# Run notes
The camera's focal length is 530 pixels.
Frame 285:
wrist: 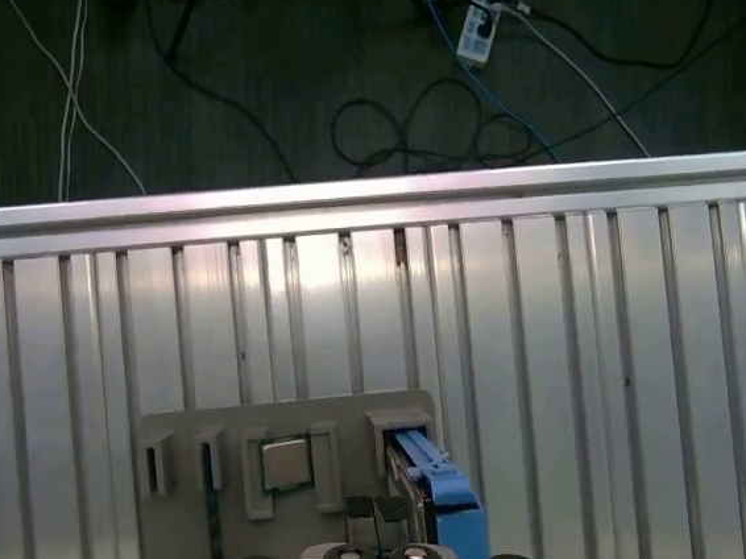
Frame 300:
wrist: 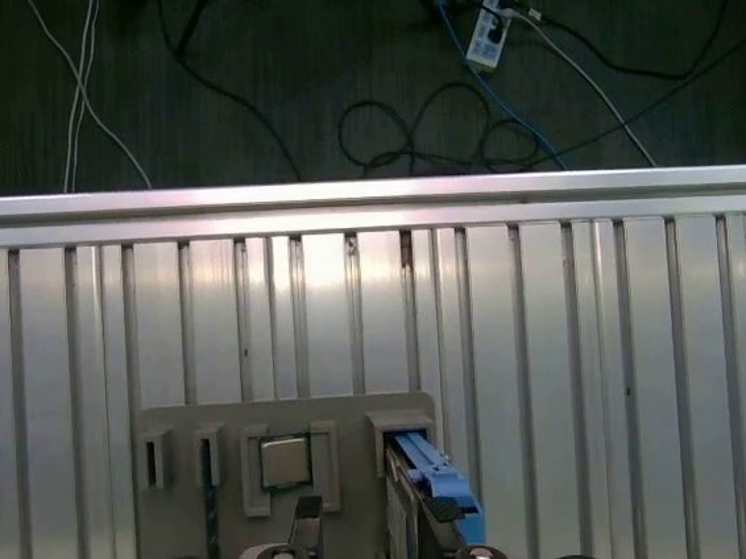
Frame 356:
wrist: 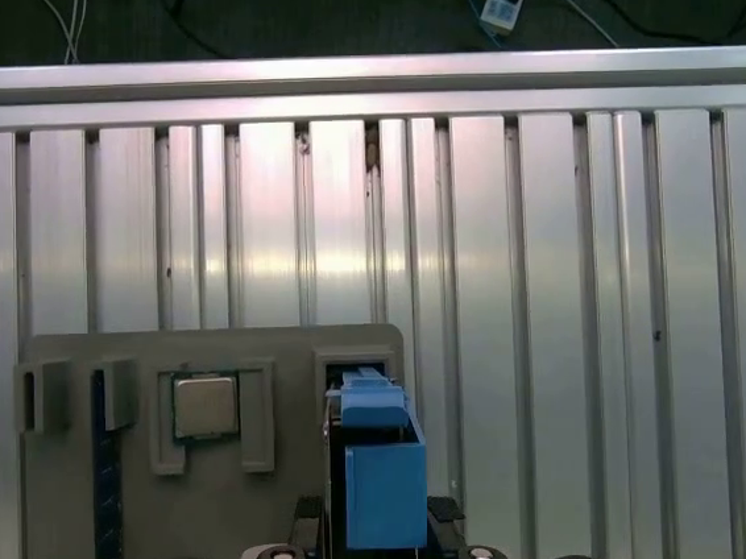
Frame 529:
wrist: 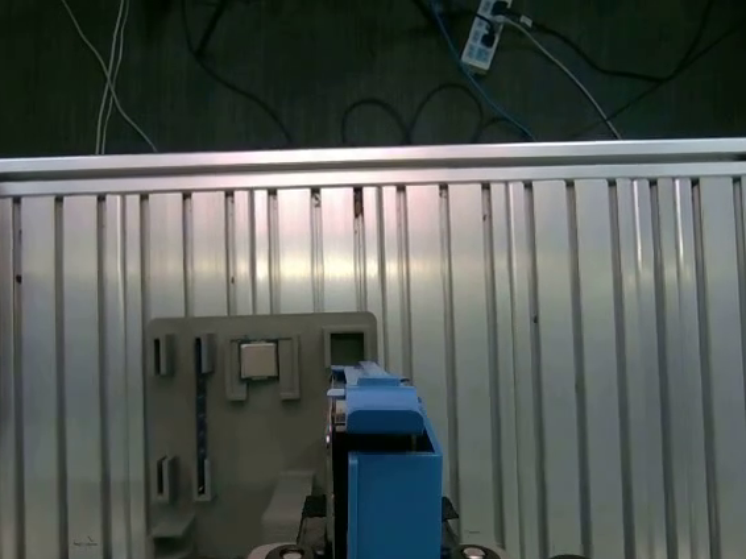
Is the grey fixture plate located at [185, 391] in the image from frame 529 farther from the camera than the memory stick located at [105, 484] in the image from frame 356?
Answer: yep
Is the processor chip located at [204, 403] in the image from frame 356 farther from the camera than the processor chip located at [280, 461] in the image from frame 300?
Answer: nope
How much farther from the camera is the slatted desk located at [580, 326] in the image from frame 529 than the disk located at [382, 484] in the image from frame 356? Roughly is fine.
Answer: 36 cm
